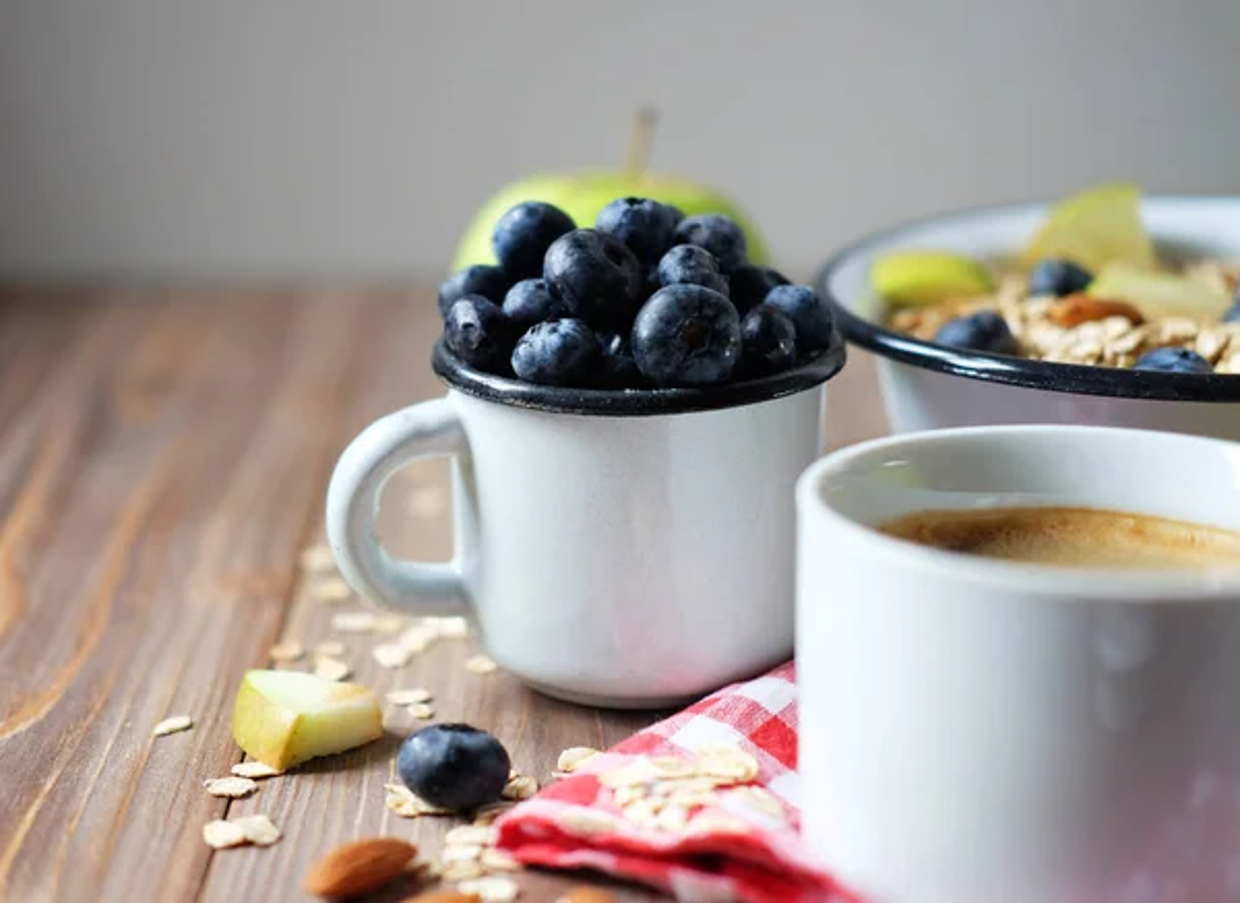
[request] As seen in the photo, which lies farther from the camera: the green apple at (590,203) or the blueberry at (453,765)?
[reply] green apple
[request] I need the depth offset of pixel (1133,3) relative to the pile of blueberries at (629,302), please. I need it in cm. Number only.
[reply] 37.9
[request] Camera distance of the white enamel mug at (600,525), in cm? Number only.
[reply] 39.6
